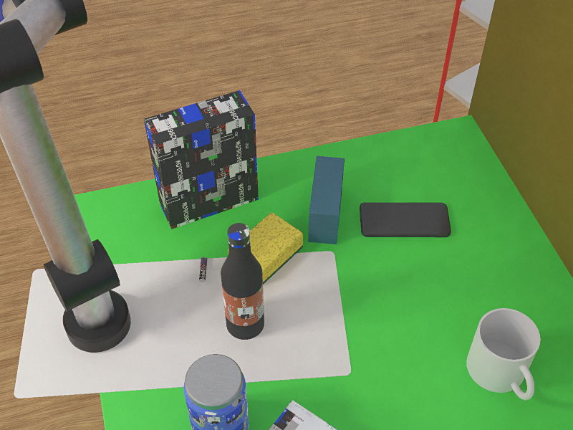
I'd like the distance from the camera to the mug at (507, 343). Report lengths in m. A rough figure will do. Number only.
1.2
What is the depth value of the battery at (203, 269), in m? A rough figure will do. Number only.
1.3
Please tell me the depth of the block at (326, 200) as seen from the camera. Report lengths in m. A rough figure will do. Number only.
1.3
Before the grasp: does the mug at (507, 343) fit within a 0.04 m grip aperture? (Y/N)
N
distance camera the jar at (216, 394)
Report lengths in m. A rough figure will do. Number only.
1.0
